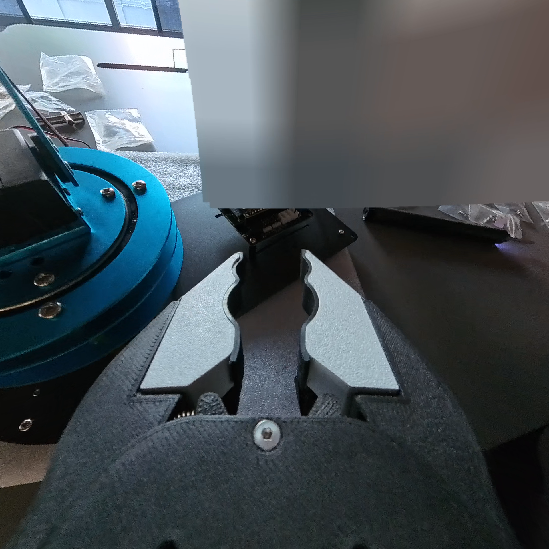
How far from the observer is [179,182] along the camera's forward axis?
24.1 cm

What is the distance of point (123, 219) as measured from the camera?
108mm

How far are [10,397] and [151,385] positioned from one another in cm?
12.5

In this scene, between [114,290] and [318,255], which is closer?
[114,290]

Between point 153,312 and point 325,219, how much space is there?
173mm

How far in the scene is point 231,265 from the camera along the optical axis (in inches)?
4.62

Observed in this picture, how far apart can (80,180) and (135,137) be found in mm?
203

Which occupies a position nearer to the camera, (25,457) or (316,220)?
(25,457)

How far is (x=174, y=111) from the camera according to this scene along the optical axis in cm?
32.4

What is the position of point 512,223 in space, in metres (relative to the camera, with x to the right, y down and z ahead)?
(0.286, -0.061, 0.277)

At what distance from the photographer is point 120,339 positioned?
105 mm

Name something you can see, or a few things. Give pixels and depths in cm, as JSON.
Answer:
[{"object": "turntable", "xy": [89, 252], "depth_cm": 9.6}, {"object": "board", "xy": [267, 220], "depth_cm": 18.7}]

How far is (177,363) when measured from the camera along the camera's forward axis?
7.0 centimetres

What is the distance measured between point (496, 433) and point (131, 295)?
236 millimetres

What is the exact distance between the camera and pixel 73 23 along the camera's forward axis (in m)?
2.24

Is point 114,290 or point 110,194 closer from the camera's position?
point 114,290

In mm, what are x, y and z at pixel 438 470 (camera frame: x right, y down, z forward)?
(34, 41, 48)

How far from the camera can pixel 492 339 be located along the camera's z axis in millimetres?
192
